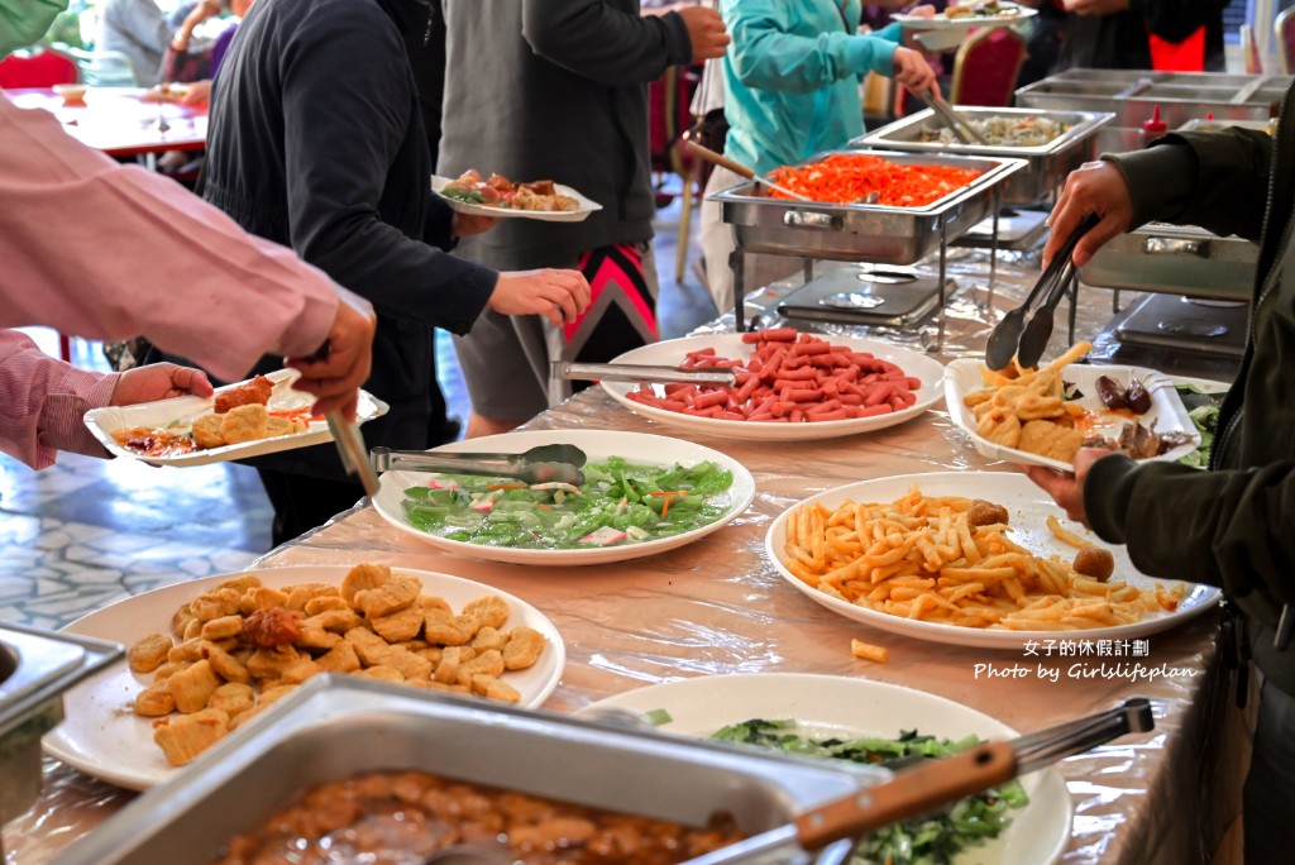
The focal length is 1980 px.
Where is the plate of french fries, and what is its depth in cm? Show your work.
Position in the image: (971, 564)
Endpoints: (769, 530), (1217, 603)
Apparent size = sqrt((1217 - 769)^2 + (603 - 530)^2) = 454 px
Physical size ≈ 40.8 cm
Depth = focal length * physical size / apparent size = 1980 * 40.8 / 454 = 177.9 cm
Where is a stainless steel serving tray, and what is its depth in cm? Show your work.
Position in the image: (863, 220)
Endpoints: (734, 230), (1023, 166)
Apparent size = sqrt((1023 - 734)^2 + (230 - 166)^2) = 296 px
Physical size ≈ 39.7 cm
Depth = focal length * physical size / apparent size = 1980 * 39.7 / 296 = 265.6 cm
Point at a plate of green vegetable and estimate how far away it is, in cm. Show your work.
Position in the image: (573, 516)
Endpoints: (378, 512), (754, 490)
Apparent size = sqrt((754 - 378)^2 + (512 - 490)^2) = 377 px
Physical size ≈ 37.7 cm
Depth = focal length * physical size / apparent size = 1980 * 37.7 / 377 = 198.0 cm
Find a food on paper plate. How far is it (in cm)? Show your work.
Position in the image: (310, 643)
Endpoints: (135, 669), (543, 635)
Apparent size = sqrt((543 - 135)^2 + (669 - 635)^2) = 409 px
Physical size ≈ 33.8 cm
Depth = focal length * physical size / apparent size = 1980 * 33.8 / 409 = 163.6 cm
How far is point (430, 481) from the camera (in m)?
2.056
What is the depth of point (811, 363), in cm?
238.0
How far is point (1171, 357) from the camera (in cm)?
254.9
